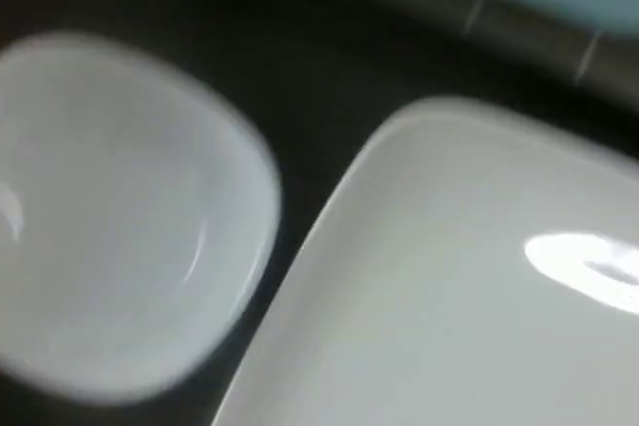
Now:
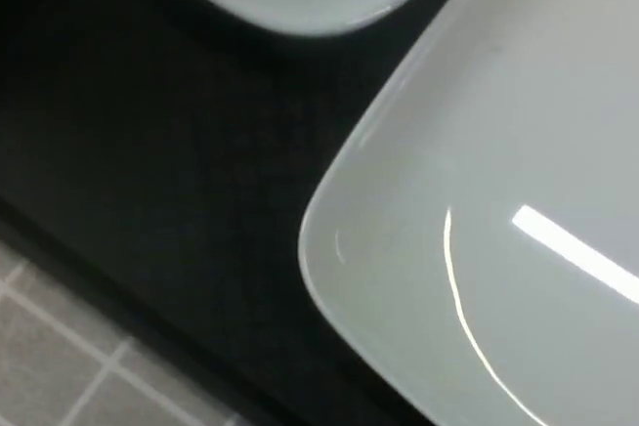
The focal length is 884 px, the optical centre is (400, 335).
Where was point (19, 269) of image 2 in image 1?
out of view
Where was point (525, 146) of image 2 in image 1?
[369, 414]
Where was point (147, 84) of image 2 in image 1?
[1, 423]
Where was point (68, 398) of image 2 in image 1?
out of view
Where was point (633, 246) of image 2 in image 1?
out of view
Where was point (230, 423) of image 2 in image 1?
out of view
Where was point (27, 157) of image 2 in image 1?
out of view
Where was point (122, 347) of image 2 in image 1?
out of view
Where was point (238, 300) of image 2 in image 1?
out of view
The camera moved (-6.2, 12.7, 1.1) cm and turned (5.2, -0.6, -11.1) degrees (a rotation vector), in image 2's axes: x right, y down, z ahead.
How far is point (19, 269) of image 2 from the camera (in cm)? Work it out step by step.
In image 1: out of view, so can't triangulate
Depth ≈ 32.2 cm
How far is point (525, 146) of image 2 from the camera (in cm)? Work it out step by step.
In image 1: (369, 414)
Lens distortion: small
With the camera's turn undone = (369, 414) rotated by (-5.2, 0.6, 11.1) degrees = (355, 489)
Parallax in y = 489 - 146 = 343 px
Pixels from centre = 489 - 335 = 154 px
Depth = (focal length · move down - pixels from centre · move ahead) / parallax = (884 · 12.7 - 154 · 1.1) / 343 = (11226.8 - 169.4) / 343 = 11057.4 / 343 = 32.2 cm
